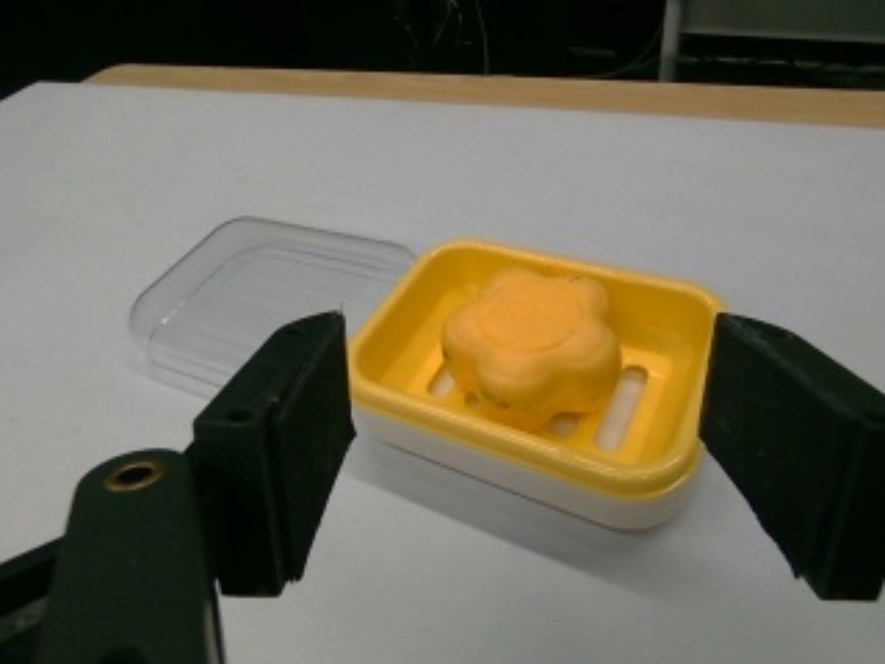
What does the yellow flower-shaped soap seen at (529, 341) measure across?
about 2.3 inches

